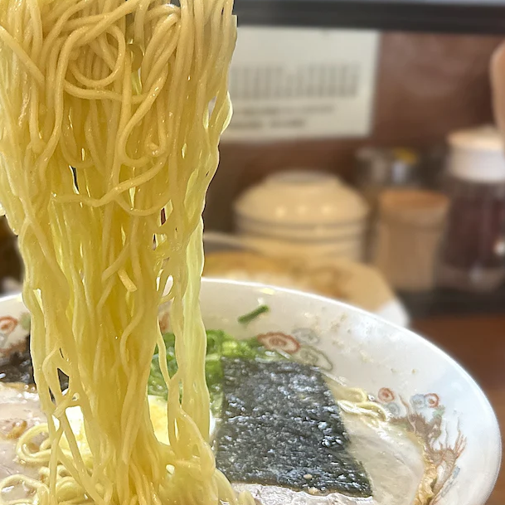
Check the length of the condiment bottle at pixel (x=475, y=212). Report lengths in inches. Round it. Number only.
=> 4
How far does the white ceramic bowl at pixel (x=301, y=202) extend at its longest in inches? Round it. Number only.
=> 3
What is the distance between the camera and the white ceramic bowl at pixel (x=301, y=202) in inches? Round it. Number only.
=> 25
